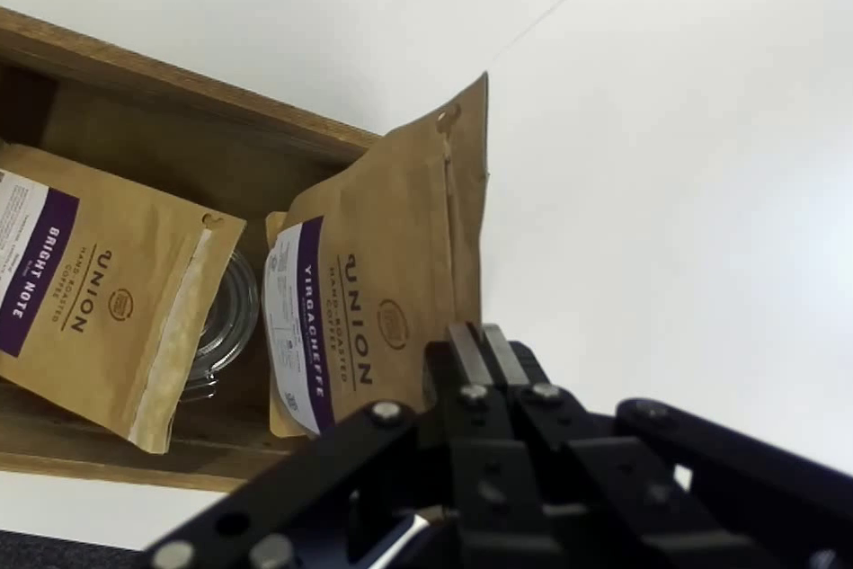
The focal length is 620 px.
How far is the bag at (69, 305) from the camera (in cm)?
33.7
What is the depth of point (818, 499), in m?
0.095
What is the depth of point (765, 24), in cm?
61.1
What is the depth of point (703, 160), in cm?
61.0
